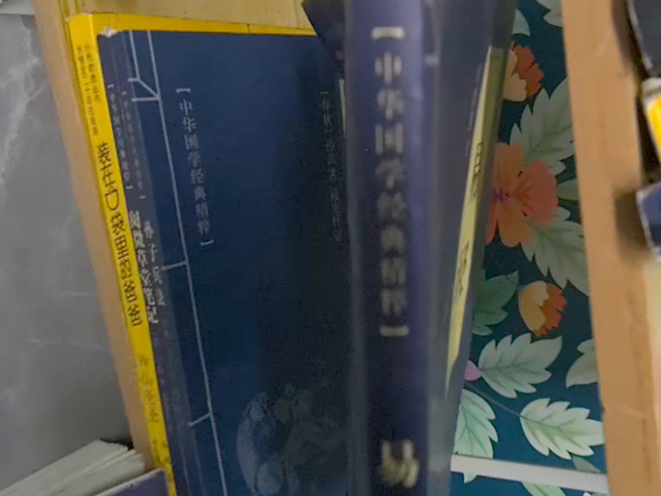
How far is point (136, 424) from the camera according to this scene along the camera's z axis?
224 millimetres

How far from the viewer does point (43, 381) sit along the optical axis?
0.23m

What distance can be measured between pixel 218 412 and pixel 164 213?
0.215 feet

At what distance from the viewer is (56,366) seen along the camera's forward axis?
9.21 inches

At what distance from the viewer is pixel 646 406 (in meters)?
0.11

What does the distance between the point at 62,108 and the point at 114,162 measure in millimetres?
26

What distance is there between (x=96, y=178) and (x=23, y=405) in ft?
0.27

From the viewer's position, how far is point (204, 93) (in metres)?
0.20

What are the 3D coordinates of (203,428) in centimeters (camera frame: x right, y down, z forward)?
(-4.0, 5.6, 20.5)

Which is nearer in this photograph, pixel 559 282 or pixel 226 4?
pixel 226 4

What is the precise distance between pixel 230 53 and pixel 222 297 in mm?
77

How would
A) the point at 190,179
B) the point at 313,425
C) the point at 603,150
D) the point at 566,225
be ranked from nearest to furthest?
the point at 603,150
the point at 190,179
the point at 313,425
the point at 566,225

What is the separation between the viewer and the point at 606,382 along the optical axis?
115 mm

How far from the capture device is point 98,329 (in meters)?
0.25

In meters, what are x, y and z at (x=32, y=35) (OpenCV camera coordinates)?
(-0.108, -0.074, 0.226)

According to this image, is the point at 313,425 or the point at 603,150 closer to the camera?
the point at 603,150

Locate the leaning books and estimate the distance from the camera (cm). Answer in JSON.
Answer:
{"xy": [243, 276], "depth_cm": 21.0}

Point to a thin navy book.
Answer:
(393,186)

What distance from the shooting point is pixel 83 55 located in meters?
0.19
